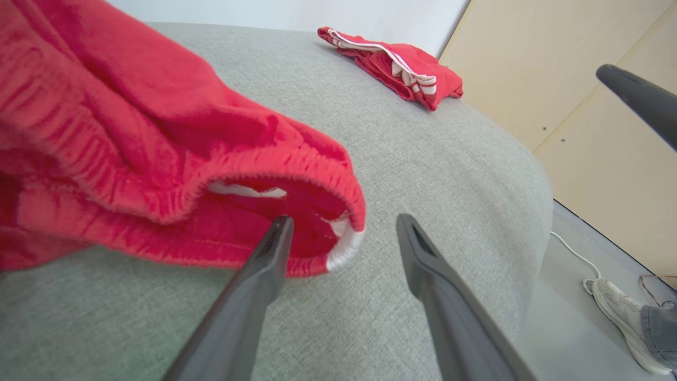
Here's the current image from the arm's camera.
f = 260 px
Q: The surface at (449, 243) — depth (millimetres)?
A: About 187 mm
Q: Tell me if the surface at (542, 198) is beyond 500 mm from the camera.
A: No
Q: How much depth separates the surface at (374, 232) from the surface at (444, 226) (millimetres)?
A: About 30 mm
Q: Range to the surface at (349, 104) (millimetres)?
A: About 273 mm
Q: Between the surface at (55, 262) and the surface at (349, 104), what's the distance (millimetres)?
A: About 243 mm
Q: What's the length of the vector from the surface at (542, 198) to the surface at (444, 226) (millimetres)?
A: About 185 mm
